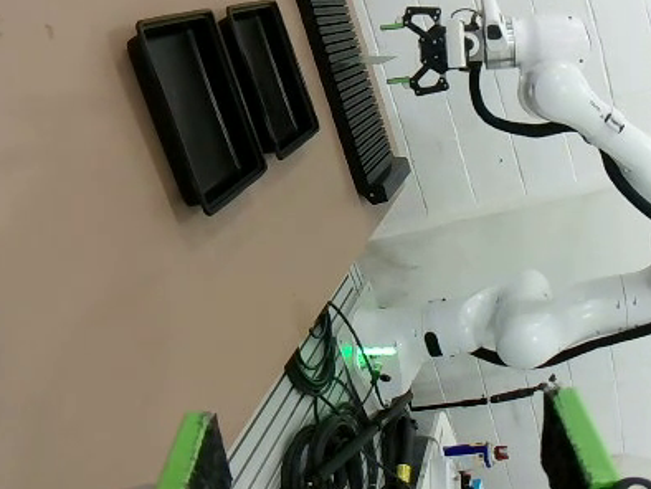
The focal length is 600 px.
1. From where the camera is, is point (580, 194) the more distant one compared to the trays at (195, 108)? Write 1 for yes and 0 for no.
1
2. What's the front-to-back distance from point (565, 113) to point (478, 220), relative to the camera?
1.31 metres
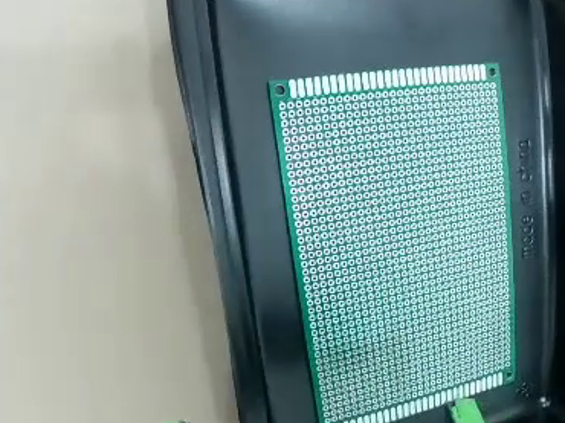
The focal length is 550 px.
3. From where the camera is, is the black tray at (200, 124) the more distant one compared to the green board at (397, 246)? Write 1 for yes and 0 for no.
0
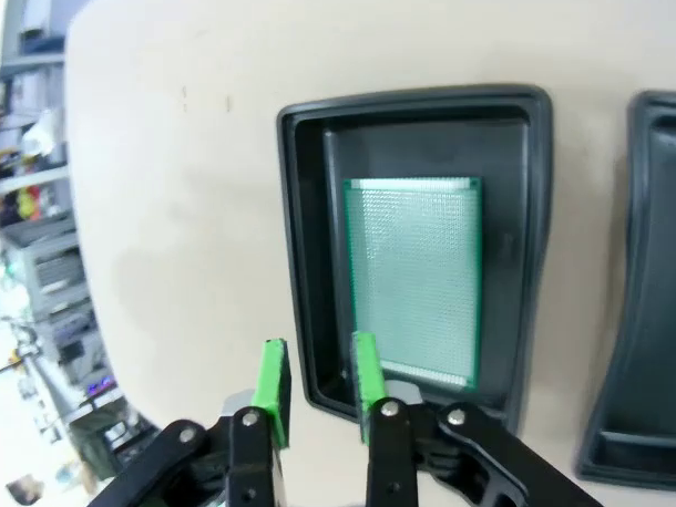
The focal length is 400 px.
4. From where the camera is, is point (14, 352) the more distant one compared to the BCB at (412, 278)? Write 1 for yes and 0 for no.
1
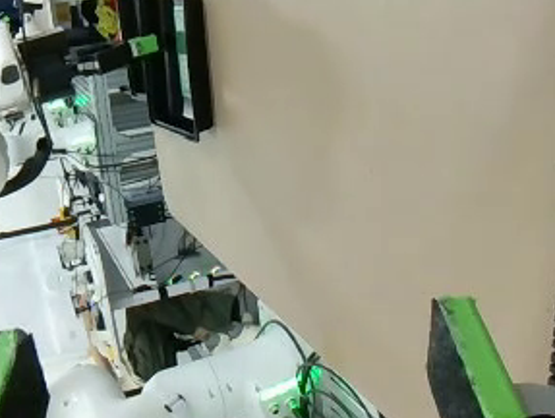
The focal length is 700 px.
5. From where the camera is, is point (39, 213) the more distant one compared to point (501, 237)? Write 1 for yes and 0 for no.
1
